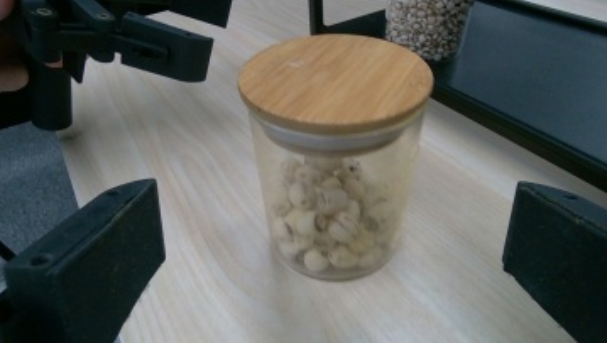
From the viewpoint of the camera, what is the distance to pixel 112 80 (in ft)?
1.132

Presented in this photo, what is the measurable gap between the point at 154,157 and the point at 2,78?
0.323 ft

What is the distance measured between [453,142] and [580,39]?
0.209 m

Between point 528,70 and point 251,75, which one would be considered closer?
point 251,75

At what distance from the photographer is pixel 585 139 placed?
236mm

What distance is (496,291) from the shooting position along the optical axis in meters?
0.171

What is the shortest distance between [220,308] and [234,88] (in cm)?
20.9

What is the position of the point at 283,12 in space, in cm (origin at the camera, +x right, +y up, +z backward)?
(-2.6, 20.2, -46.4)

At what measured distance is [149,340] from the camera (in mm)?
159

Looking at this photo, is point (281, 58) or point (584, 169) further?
point (584, 169)

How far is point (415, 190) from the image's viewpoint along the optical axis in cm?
22.3

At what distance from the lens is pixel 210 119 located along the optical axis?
0.941 feet

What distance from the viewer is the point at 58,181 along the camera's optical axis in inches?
47.08

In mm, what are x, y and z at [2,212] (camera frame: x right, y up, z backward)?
(-925, -125, -1106)

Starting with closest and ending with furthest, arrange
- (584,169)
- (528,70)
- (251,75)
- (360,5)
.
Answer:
(251,75), (584,169), (528,70), (360,5)

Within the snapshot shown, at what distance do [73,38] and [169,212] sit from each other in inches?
4.06

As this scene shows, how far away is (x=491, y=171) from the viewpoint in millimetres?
232

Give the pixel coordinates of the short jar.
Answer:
[337, 154]
